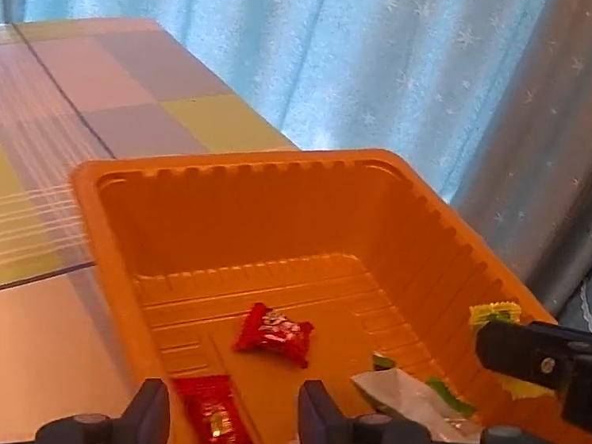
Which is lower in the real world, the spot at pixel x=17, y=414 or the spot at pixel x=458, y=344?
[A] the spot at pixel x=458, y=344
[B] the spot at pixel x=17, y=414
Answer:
B
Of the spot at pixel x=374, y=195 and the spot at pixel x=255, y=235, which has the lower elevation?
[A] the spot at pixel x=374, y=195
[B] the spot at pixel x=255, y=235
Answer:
B
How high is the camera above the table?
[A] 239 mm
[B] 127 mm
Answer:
A
